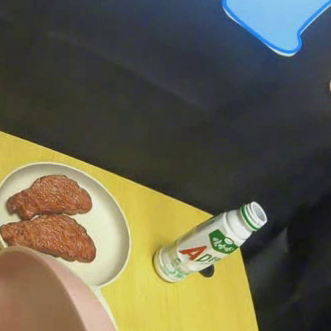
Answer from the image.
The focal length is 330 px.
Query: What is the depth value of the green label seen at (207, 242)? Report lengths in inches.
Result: 17.1
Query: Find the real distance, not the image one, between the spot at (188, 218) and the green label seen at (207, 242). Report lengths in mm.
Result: 241
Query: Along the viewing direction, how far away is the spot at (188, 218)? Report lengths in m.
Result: 0.676
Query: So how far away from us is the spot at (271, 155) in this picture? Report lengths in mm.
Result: 661
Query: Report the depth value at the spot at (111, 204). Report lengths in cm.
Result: 50.7
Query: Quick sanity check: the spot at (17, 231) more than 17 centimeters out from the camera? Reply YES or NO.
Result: YES
